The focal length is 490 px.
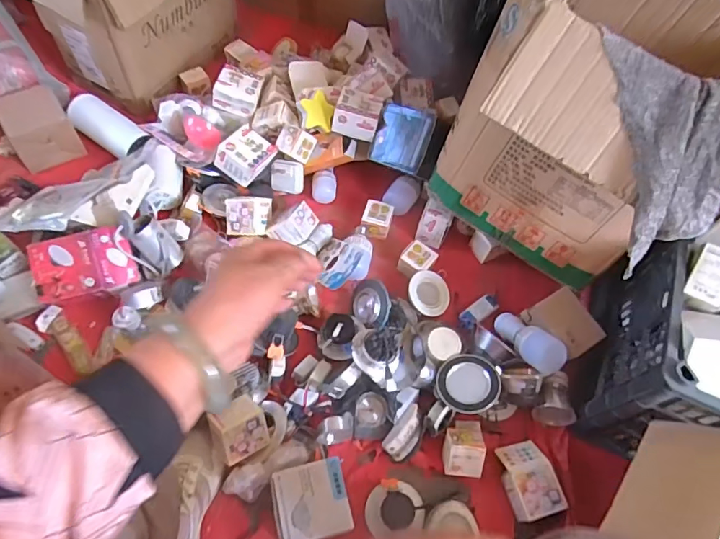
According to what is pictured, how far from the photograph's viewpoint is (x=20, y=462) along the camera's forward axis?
0.25 m

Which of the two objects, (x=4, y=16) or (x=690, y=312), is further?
(x=4, y=16)

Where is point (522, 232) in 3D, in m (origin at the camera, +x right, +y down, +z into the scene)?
(0.266, -0.061, 0.807)

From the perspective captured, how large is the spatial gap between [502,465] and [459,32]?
0.84 metres

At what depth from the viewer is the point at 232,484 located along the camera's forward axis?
0.70m

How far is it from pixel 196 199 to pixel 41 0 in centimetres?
45.4

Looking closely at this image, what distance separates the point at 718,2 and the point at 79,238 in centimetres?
121.0

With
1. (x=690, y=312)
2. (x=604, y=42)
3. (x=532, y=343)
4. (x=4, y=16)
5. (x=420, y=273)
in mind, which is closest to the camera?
(x=604, y=42)

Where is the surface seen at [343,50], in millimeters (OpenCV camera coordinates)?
(-40, -521, 1172)

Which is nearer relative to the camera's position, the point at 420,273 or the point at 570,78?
the point at 570,78

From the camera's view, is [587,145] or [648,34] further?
[648,34]

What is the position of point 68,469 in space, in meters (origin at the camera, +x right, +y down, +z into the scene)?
(-0.150, 0.103, 0.253)

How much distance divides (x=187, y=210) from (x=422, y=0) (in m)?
0.63

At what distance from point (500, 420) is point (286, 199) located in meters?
0.58

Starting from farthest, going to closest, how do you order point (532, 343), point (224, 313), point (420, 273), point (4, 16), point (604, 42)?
point (4, 16), point (420, 273), point (532, 343), point (604, 42), point (224, 313)

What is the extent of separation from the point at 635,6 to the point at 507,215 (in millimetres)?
535

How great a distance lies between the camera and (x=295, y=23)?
129.9 cm

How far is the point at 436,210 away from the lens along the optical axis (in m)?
0.93

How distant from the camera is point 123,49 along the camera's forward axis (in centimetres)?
94.9

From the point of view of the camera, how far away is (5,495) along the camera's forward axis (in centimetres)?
23.6

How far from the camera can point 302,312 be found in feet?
2.77

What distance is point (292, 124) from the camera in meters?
0.96

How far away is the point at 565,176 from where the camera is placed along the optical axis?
2.333 ft
